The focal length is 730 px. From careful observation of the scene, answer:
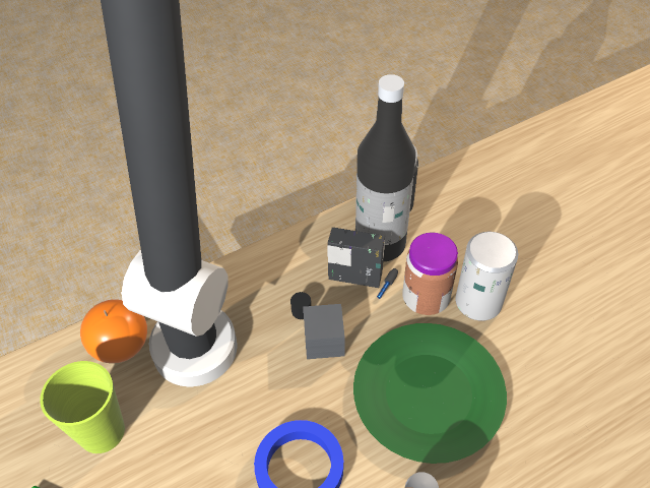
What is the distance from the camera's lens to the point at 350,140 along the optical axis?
230.6 centimetres

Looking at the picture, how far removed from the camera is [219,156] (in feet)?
7.460

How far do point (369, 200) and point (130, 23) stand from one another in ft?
1.442

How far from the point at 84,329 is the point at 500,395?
1.738 ft

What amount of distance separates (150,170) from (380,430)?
422mm

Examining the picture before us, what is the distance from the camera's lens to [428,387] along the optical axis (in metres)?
0.931

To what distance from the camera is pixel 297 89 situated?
8.069 feet

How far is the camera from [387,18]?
269.9 centimetres

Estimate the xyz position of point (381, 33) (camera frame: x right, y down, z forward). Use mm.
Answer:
(206, -770, 2646)

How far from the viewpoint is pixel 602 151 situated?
1.191m

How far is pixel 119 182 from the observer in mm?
2212

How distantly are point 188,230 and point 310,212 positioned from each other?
135.8 centimetres

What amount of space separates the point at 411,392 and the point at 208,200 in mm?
1353

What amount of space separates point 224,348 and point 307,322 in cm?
11.0

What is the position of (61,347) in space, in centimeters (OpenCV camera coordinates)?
(-35.1, 13.8, 98.5)

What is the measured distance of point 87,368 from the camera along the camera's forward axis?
33.58 inches

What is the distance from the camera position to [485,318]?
0.987 meters

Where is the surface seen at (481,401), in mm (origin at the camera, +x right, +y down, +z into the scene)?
(199, 199, 913)
